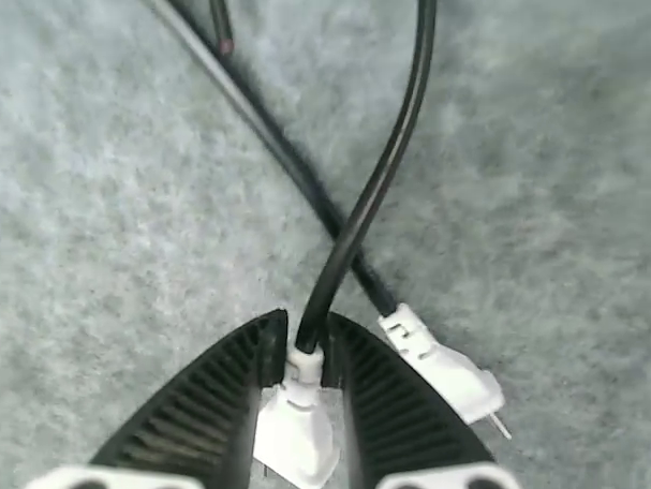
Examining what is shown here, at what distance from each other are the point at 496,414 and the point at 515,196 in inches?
2.87

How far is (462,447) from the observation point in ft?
0.278

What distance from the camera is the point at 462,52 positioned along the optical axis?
0.373ft

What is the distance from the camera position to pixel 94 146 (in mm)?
124

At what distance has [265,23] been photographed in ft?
0.368

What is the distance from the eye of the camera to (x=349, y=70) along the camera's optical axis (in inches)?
4.55

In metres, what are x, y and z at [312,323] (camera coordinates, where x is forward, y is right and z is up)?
(0.120, -0.003, -0.020)

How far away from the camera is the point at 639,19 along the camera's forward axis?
0.363ft

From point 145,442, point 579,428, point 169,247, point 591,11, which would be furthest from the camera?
point 579,428

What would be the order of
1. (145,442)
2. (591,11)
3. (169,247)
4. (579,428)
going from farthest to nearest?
(579,428) → (169,247) → (591,11) → (145,442)

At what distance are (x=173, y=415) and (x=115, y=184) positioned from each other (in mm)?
66

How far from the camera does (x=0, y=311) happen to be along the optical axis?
145mm

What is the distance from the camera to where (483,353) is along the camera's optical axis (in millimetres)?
147

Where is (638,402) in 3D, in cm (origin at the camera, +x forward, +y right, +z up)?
(15.3, 9.8, -5.0)

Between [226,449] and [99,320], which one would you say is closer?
[226,449]

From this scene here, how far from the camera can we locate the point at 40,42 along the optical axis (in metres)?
0.115

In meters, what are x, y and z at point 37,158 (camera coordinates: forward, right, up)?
(0.126, -0.074, 0.022)

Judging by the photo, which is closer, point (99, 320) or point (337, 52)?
point (337, 52)

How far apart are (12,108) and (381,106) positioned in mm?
92

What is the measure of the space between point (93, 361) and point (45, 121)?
7.3 centimetres

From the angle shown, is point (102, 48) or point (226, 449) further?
point (102, 48)

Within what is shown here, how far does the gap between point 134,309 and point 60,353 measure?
1.18 inches
